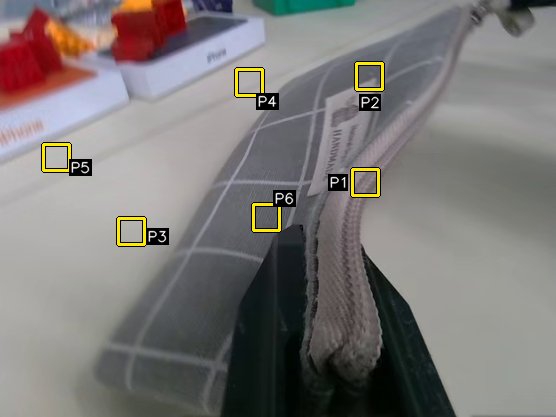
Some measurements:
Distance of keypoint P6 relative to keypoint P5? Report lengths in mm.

Roughly 186 mm

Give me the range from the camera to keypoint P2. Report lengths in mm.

Roughly 155 mm

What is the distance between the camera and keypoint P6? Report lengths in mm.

Roughly 127 mm

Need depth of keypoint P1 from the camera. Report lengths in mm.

Roughly 83 mm

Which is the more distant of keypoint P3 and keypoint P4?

Keypoint P4

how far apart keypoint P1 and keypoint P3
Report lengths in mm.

Roughly 128 mm

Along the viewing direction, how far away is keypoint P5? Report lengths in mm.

Roughly 234 mm

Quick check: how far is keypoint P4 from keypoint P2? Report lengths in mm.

Roughly 183 mm

